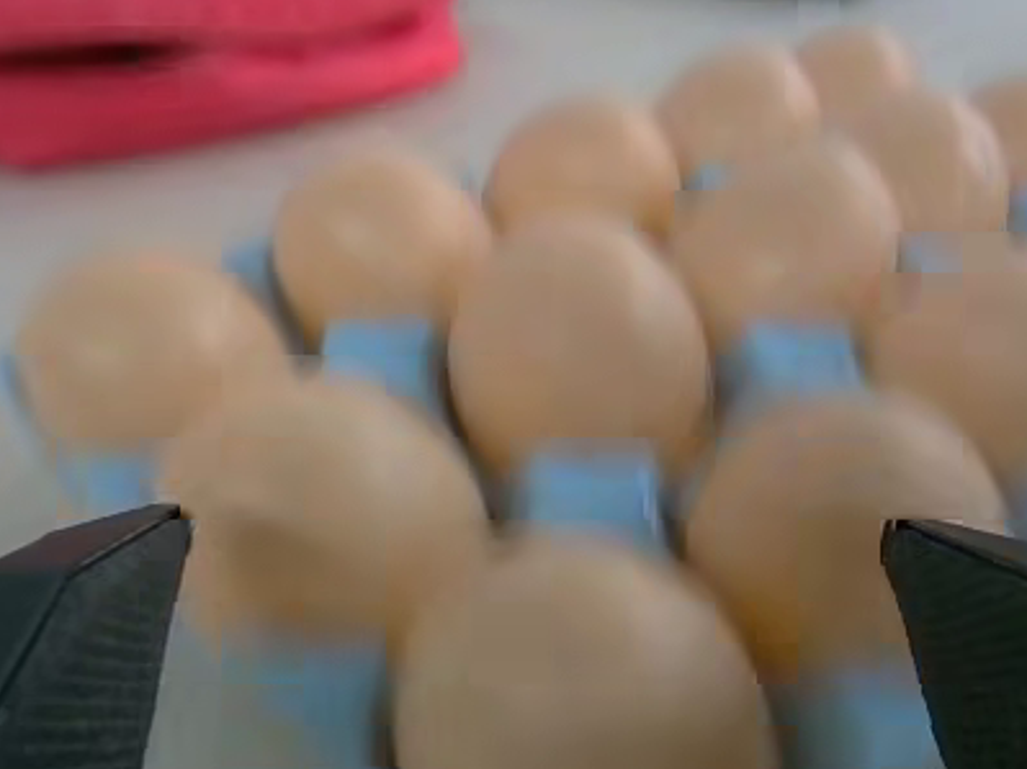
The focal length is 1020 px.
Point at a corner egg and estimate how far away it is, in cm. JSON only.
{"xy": [588, 734], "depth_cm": 9.2}
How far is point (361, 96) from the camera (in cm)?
35.0
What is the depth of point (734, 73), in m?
0.208
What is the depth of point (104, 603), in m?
0.078
